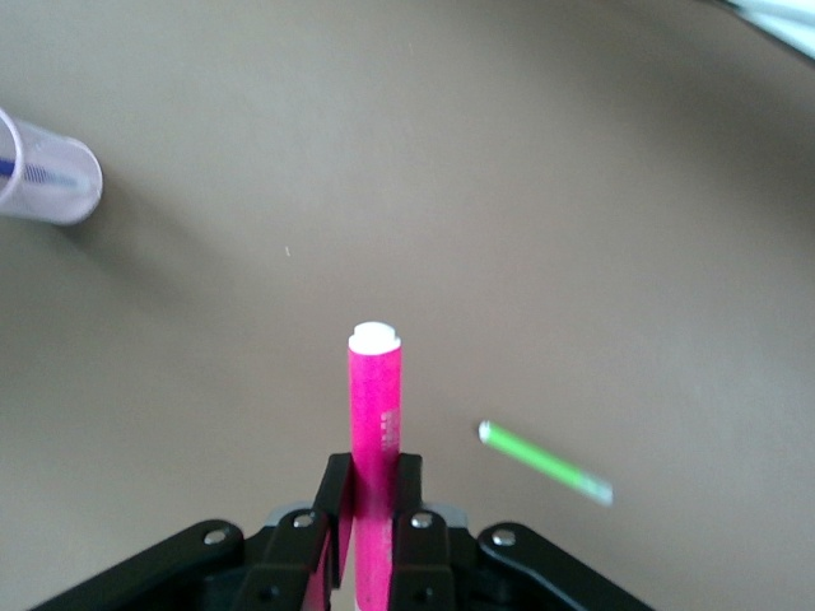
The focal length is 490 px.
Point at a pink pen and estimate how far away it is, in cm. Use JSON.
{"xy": [375, 346], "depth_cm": 13.0}
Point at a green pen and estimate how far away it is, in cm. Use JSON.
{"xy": [493, 435], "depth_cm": 45.1}
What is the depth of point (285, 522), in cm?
11.7
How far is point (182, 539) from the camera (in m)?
0.110
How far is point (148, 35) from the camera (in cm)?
46.7
